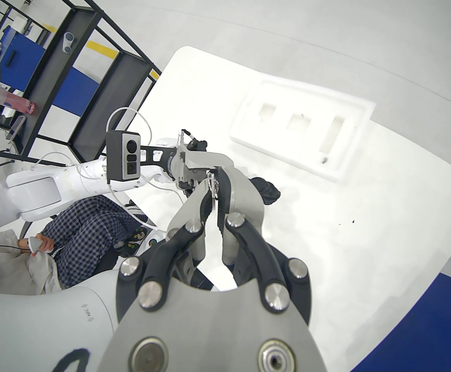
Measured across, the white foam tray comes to 21.4 cm.
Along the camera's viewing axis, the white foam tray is 41.8 cm out.
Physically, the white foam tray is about 31.2 cm in length.
